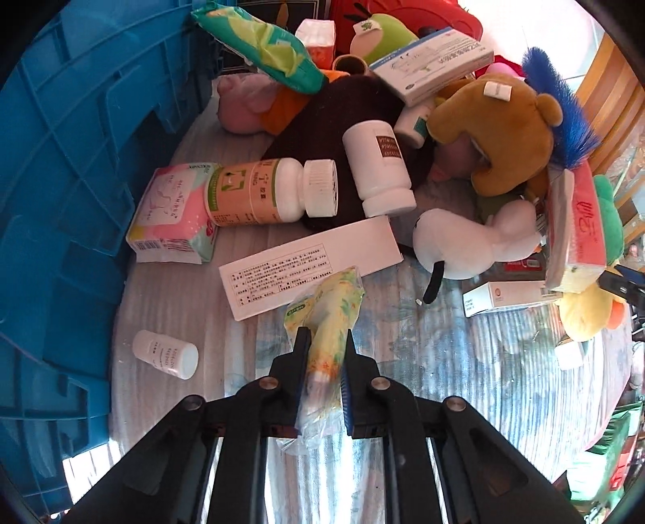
Query: Of the small bottle at pixel (165, 355) and the yellow-green flowered sachet at pixel (329, 319), which one is farther from the camera?
Result: small bottle
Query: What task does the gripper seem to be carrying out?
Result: Picking up a clear, patterned packet
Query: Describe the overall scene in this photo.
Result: A black gripper reaches into a cluttered pile of plush toys, medicine-style bottles and small boxes on a shiny, pale surface. A blue plastic crate stands along the left side.
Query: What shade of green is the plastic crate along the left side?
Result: The crate on the left is blue, not green.
